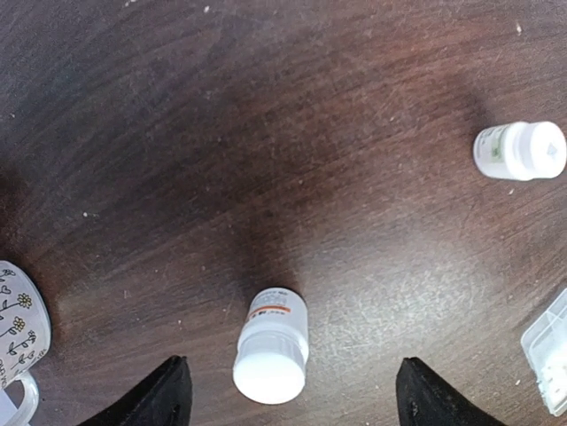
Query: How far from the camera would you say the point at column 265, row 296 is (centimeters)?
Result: Looks like 15.1 centimeters.
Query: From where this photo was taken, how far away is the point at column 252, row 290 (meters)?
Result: The camera is 0.163 meters from the point at column 252, row 290.
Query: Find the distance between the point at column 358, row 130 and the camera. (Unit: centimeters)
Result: Maybe 14.7 centimeters.
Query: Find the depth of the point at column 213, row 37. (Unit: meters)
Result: 0.140 meters from the camera.
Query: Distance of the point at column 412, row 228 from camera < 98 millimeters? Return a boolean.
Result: False
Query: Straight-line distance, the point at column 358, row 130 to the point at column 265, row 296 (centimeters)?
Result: It's about 9.9 centimeters.
